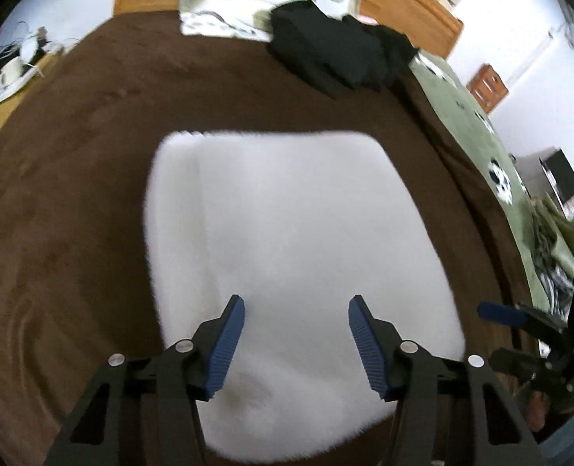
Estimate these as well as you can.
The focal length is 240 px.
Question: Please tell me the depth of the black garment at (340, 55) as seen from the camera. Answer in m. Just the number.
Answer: 0.42

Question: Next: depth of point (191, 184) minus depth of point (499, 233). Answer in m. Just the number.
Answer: -0.18

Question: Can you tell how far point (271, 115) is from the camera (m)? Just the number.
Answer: 0.34

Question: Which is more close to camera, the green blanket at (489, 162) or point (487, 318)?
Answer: point (487, 318)

